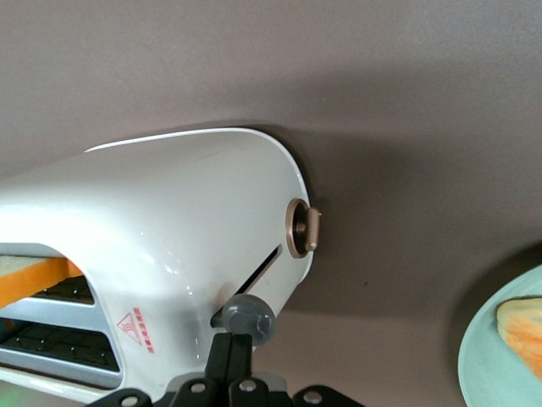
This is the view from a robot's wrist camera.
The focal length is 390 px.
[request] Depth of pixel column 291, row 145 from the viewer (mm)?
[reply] Estimated at 287 millimetres.
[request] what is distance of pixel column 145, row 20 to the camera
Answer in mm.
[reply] The camera is 299 millimetres from pixel column 145, row 20.
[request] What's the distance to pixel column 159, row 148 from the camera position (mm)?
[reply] It's about 243 millimetres away.
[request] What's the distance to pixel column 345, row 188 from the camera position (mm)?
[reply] Looks like 283 millimetres.
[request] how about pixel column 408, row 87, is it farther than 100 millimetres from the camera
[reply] yes
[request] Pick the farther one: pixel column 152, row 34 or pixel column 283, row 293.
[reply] Pixel column 152, row 34 sits farther back.
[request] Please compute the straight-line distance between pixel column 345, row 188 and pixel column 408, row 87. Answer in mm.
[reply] approx 78 millimetres
